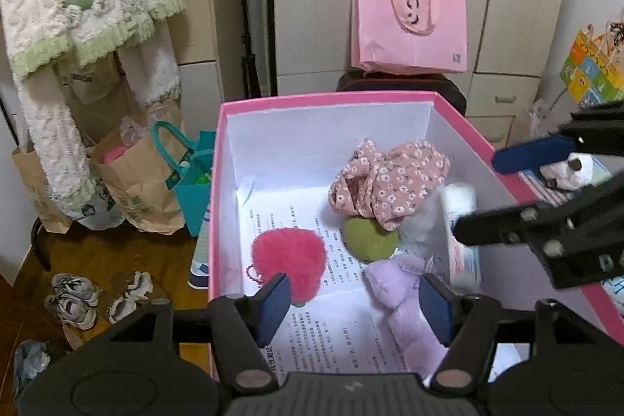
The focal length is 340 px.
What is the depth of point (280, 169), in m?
0.324
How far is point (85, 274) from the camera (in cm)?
92.6
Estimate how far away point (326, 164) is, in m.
0.333
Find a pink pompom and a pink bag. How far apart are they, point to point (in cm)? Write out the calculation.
Pink pompom: at (292, 251), depth ≈ 24.9 cm
Pink bag: at (409, 28), depth ≈ 81.9 cm
Gap in the image plane ≈ 53.3 cm
Depth gap = 81.9 - 24.9 = 57.0 cm
Total distance = sqrt(gap in the image plane^2 + depth gap^2) = sqrt(53.3^2 + 57.0^2) = 78.0 cm
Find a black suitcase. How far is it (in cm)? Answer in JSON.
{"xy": [353, 80], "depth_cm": 90.6}
